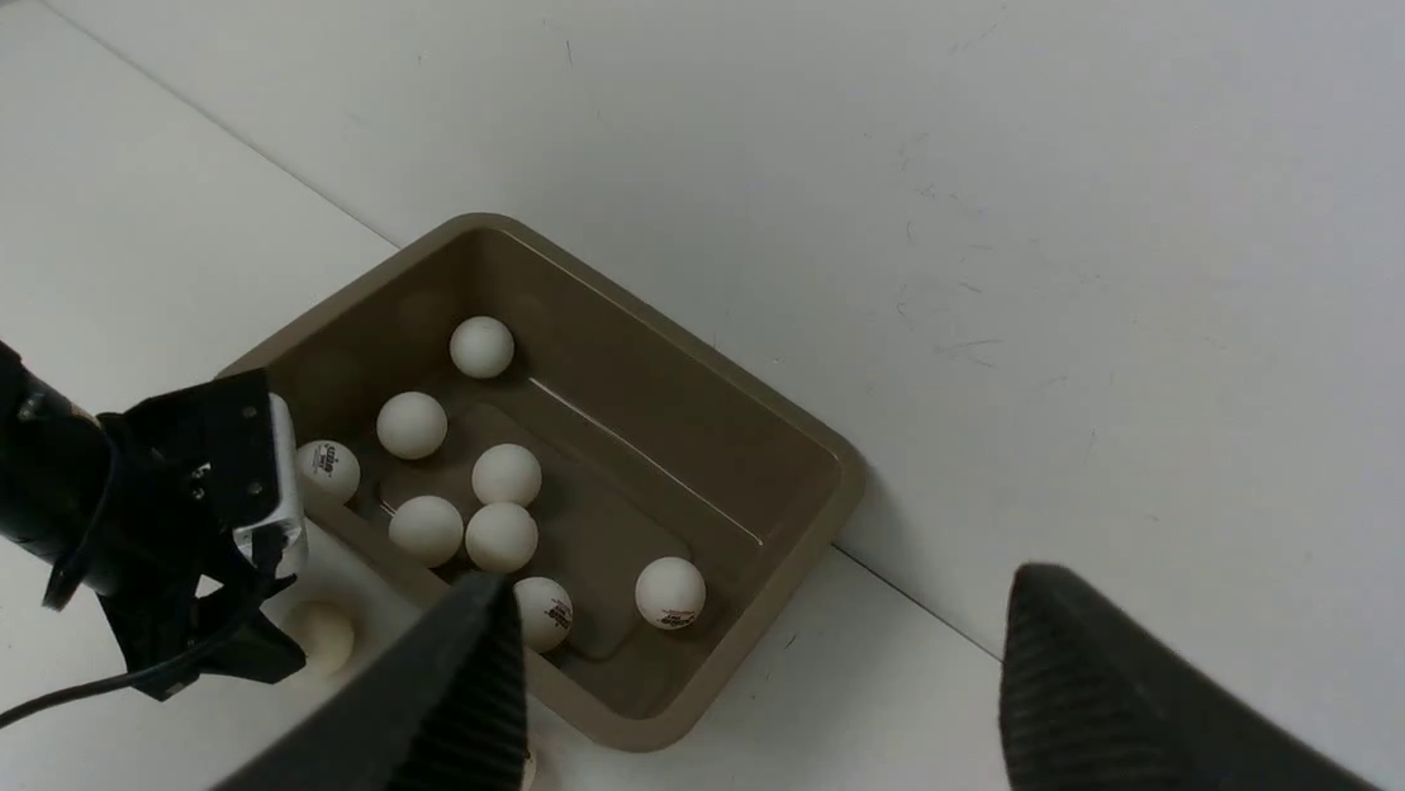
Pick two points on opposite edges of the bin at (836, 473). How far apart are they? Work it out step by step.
Real size ≈ 31.2 cm
Opposite edges: (330, 297), (768, 627)
Size in pixels = √((768 − 330)² + (627 − 297)²) = 548 px
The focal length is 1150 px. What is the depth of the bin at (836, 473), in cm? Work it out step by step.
Depth = focal length × real size / size in pixels = 1150 × 31.2 / 548 = 65.5 cm
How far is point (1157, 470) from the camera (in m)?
0.557
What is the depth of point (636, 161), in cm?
64.0
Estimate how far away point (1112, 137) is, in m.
0.473
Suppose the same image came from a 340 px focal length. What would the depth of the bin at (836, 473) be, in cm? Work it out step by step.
Depth = focal length × real size / size in pixels = 340 × 31.2 / 548 = 19.4 cm
